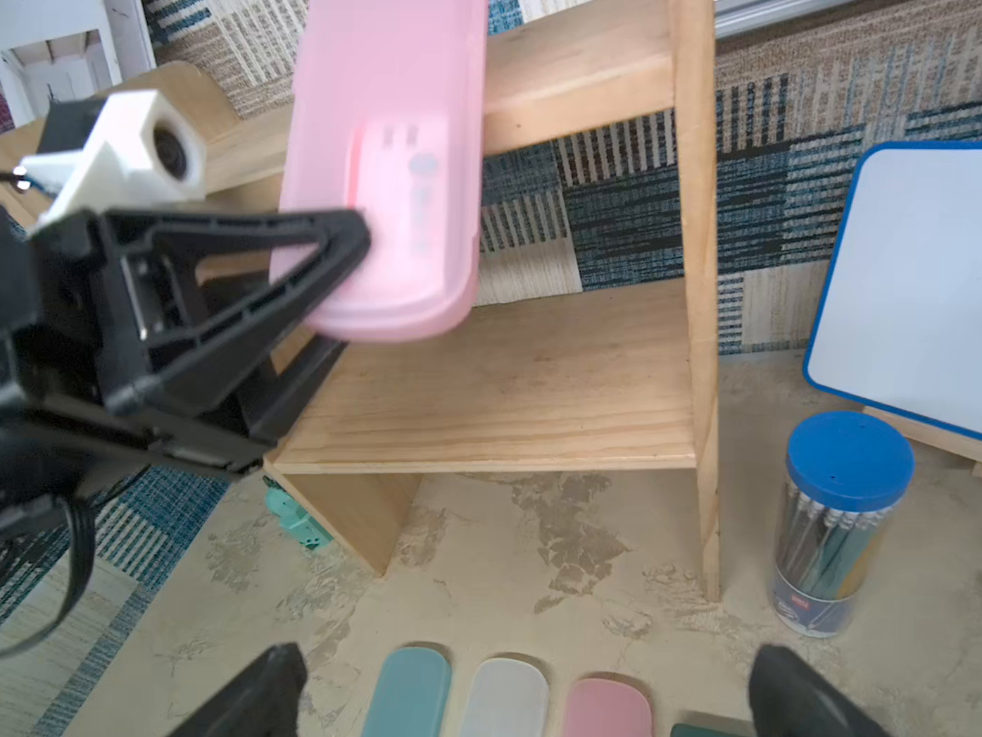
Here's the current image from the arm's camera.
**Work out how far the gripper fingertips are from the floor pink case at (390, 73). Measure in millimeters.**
212

